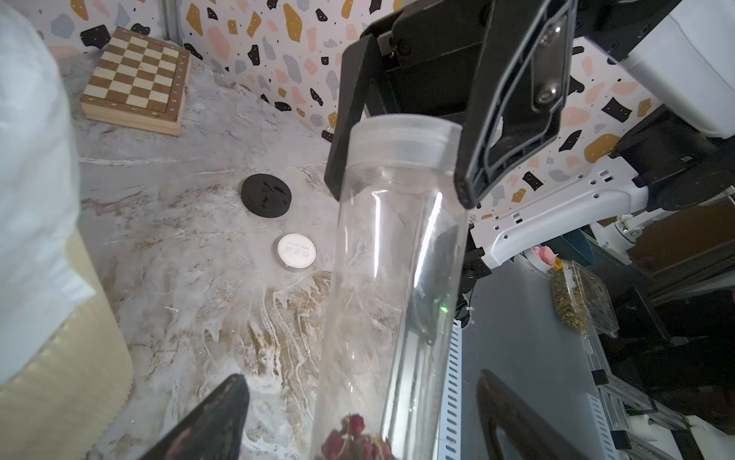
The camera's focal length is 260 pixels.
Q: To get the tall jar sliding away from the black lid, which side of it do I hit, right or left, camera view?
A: Left
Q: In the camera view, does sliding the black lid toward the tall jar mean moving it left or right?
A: Right
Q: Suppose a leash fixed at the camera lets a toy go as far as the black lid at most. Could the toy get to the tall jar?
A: Yes
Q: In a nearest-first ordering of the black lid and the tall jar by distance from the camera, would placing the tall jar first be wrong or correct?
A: Correct
